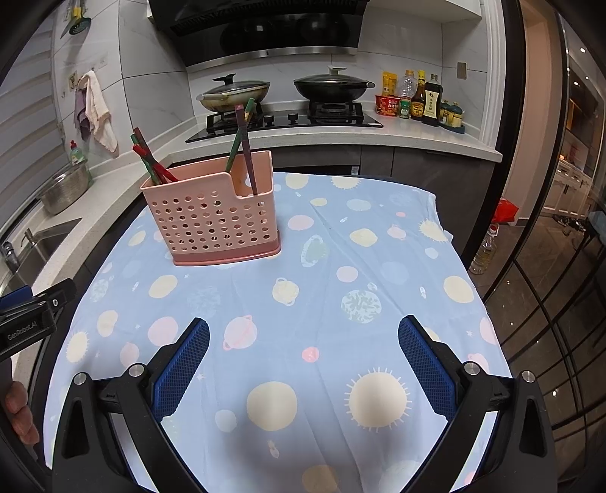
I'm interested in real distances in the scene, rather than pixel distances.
Operator: How far off is point (x=166, y=241) from point (x=324, y=163)? No need to be exact.
Robot: 59 cm
Operator: Judge whether point (x=400, y=267) lies more than 40 cm away from the camera. Yes or no?
Robot: no
Operator: Which of these is closer to the viewer: point (x=488, y=371) or point (x=166, y=241)?
Robot: point (x=488, y=371)
